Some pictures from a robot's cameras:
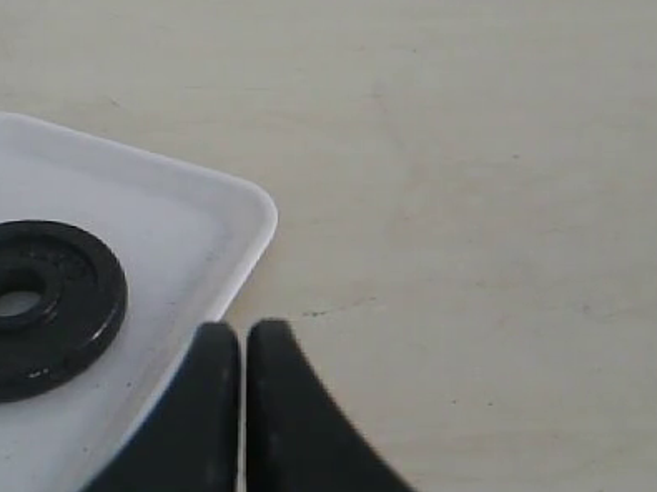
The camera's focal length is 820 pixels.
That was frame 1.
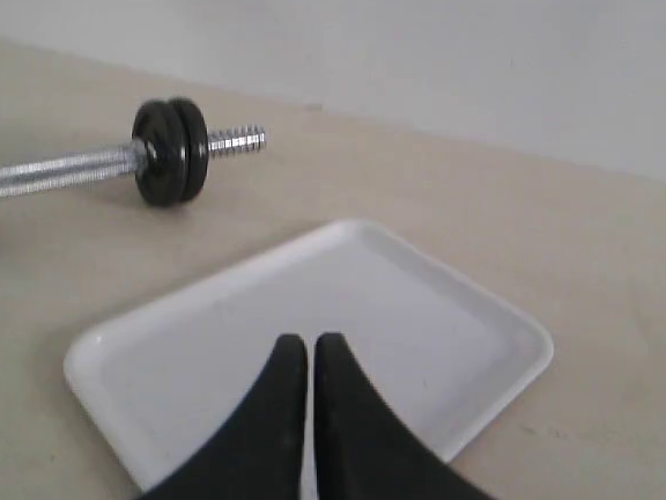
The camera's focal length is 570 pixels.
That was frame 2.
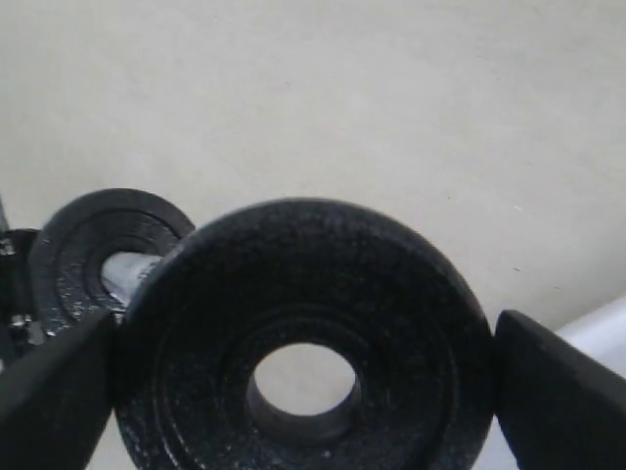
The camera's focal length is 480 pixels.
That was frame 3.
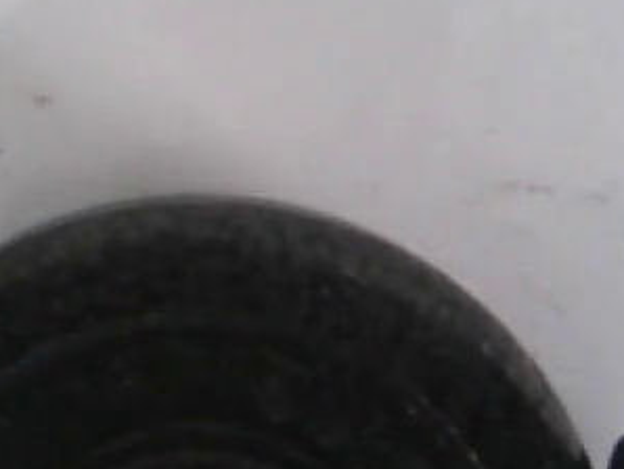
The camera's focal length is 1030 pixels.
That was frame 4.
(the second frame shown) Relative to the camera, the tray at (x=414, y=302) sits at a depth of 16.5 inches.
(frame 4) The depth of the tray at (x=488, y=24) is 5.0 inches.
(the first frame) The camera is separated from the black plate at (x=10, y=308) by 13.7 inches.
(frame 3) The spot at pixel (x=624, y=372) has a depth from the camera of 10.1 inches.
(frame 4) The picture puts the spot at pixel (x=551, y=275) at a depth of 5.3 inches.
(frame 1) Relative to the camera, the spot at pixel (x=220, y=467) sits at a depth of 3.2 inches.
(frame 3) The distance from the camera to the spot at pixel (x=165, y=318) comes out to 4.0 inches.
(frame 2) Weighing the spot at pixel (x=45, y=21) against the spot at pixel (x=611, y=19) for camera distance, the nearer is the spot at pixel (x=611, y=19).
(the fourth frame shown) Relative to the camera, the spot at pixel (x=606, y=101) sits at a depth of 5.1 inches.
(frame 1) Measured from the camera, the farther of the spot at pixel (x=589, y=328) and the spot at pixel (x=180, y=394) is the spot at pixel (x=589, y=328).
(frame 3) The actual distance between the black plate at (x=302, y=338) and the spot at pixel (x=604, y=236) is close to 9.3 inches.
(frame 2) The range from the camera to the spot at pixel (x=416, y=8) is 23.4 inches.
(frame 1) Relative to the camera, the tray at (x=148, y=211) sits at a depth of 15.8 inches.
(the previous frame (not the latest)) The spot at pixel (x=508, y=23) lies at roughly 12.5 inches from the camera.
